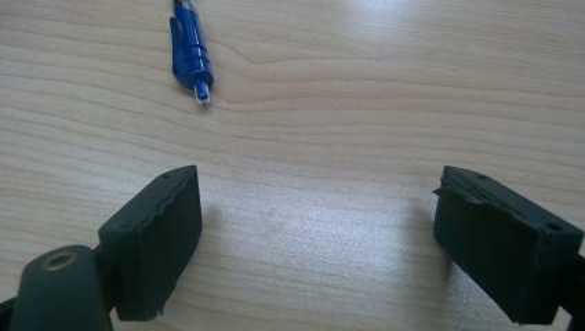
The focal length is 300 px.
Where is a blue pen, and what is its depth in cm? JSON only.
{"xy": [192, 65], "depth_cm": 12.5}
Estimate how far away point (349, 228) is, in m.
0.10
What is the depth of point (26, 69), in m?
0.14
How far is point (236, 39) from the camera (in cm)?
14.8
